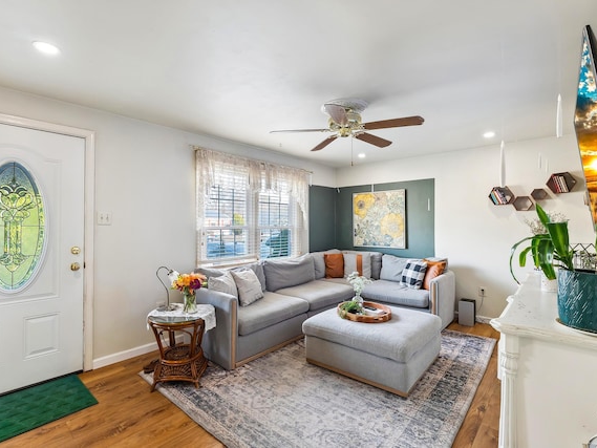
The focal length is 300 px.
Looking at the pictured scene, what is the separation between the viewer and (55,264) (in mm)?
2641

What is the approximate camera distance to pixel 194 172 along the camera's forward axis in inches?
141

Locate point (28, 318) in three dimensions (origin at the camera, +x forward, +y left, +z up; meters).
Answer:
(2.51, 2.28, -0.80)

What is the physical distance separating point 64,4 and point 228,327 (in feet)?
8.14

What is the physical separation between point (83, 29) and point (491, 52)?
96.3 inches

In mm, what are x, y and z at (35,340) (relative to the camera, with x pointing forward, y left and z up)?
(2534, 2248, -994)

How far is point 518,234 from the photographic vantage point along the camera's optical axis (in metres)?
3.88

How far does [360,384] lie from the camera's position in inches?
99.2

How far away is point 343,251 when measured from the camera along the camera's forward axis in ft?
18.1

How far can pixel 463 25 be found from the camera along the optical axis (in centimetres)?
163

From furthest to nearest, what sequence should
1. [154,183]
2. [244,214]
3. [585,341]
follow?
[244,214] > [154,183] > [585,341]

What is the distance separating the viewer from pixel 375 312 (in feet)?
9.61

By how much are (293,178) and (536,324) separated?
3.95 m

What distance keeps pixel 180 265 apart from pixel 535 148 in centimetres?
462

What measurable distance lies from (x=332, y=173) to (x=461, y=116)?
114 inches

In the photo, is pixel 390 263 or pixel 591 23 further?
pixel 390 263

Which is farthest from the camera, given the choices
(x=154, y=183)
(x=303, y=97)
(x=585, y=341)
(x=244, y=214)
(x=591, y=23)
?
(x=244, y=214)

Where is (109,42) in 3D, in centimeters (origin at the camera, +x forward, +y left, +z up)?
(179, 114, 110)

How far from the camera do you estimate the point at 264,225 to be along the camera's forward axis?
452 cm

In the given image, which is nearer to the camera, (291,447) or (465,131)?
(291,447)

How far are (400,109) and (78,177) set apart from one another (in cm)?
307

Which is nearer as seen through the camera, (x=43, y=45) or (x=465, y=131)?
(x=43, y=45)

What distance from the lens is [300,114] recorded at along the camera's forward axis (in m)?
2.96
